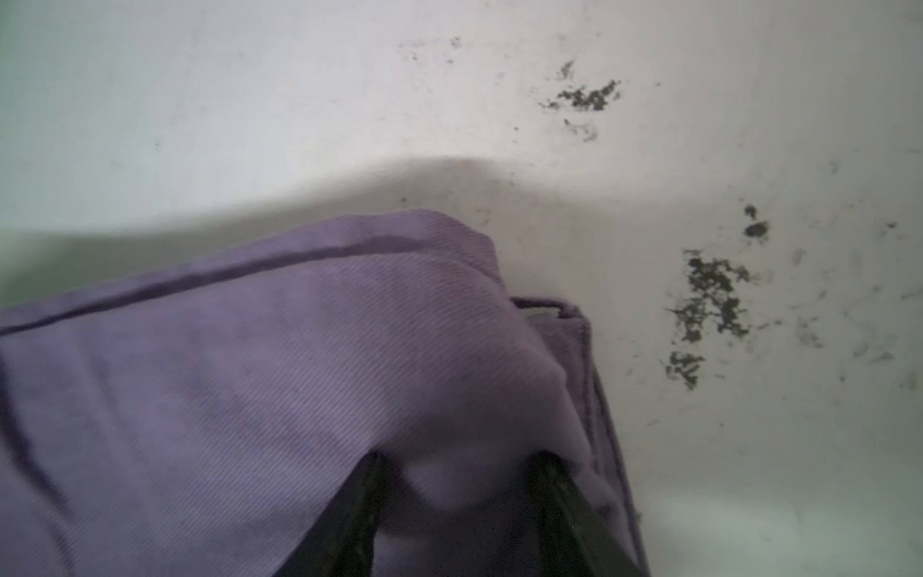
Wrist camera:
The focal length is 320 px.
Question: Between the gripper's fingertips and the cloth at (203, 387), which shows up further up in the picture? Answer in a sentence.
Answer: In the picture, the cloth at (203, 387) appears further up.

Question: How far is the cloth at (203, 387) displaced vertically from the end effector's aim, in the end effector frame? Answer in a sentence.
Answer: In the end effector frame, the vertical misalignment between the approach axis and the cloth is 1.7 cm up.

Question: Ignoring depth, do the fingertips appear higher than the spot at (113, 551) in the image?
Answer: Yes.

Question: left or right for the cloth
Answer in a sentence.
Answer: For alignment with the cloth, the direction of travel is left.

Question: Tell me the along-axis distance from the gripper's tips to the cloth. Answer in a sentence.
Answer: The gripper's remaining advance to be level with the cloth is 1.3 cm.

